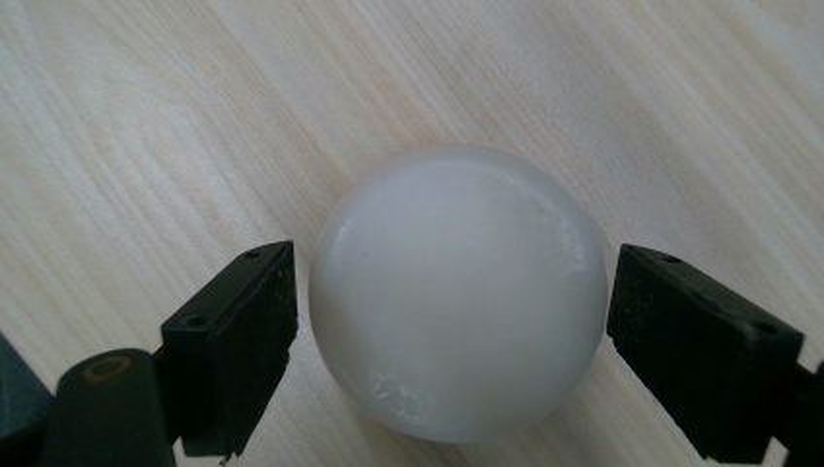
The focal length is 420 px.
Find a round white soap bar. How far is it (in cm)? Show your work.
Pixel: (459, 279)
Edges: (457, 146), (457, 440)
Span in the image = 440 - 146 = 294 px
Real span ~ 6.2 cm
Depth = focal length * real span / span in the image = 420 * 6.2 / 294 = 8.9 cm
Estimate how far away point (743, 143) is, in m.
0.121
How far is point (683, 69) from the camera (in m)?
0.120
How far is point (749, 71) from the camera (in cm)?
12.0
